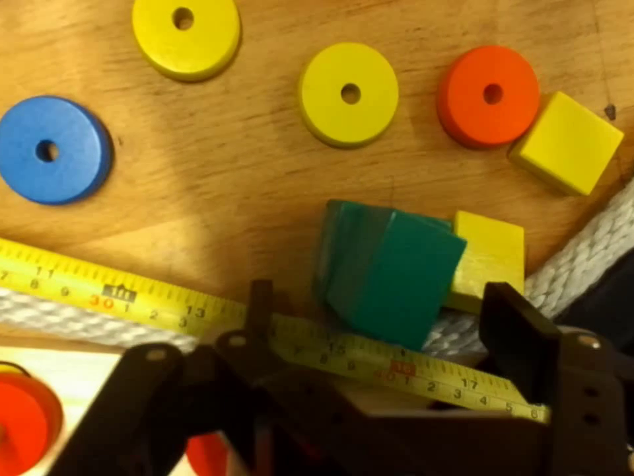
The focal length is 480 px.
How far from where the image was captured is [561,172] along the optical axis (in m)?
0.186

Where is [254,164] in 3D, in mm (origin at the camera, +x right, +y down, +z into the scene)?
(-24, -28, 182)

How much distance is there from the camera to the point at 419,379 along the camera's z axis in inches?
6.70

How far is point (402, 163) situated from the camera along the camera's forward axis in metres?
0.189

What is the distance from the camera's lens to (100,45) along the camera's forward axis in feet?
0.558

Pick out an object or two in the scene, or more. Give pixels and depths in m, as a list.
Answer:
- table (249, 178): 0.182 m

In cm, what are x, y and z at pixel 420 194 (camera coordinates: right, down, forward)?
(4.0, -1.7, 19.2)

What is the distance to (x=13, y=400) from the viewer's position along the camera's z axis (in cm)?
15.9

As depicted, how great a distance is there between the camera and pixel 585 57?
19.5 cm

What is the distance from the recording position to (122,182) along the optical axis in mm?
176

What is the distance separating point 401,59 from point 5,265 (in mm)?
157

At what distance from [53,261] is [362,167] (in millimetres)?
115

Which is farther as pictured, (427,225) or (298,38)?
(298,38)

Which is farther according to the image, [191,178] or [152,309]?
[191,178]

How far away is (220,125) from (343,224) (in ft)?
0.202

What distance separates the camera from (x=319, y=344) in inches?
6.50

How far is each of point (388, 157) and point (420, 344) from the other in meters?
0.080

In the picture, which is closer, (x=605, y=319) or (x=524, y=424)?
(x=524, y=424)
